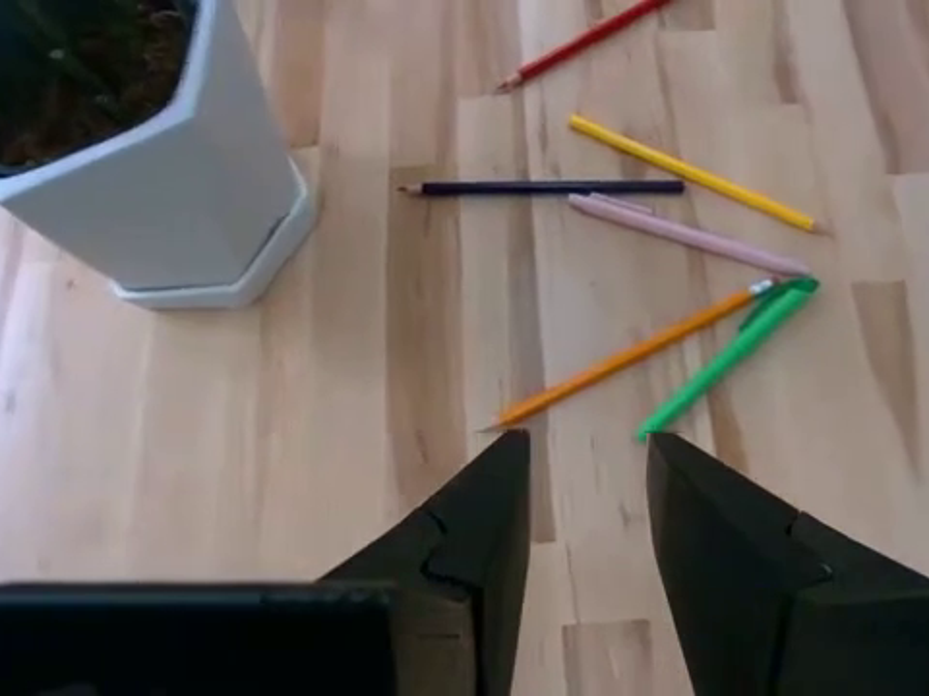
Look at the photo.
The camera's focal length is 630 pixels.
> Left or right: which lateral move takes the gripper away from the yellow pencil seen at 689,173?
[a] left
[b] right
a
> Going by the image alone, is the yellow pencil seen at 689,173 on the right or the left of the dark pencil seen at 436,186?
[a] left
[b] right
b
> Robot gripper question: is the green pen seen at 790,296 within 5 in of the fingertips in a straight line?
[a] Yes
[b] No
b
